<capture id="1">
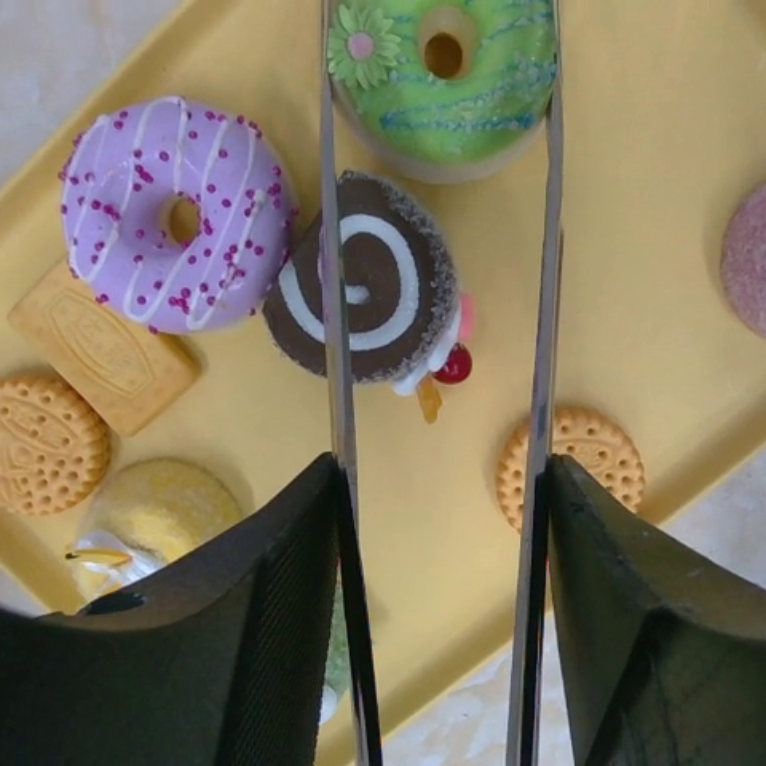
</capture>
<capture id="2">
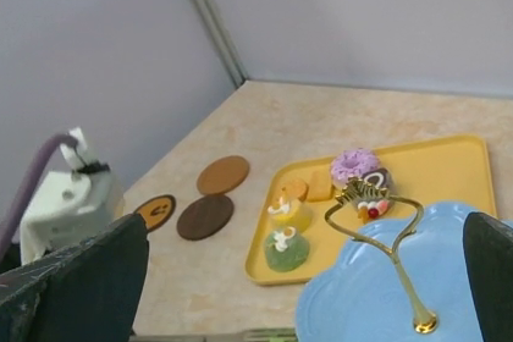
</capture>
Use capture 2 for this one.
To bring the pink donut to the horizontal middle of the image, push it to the left.
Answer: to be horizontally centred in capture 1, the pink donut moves right.
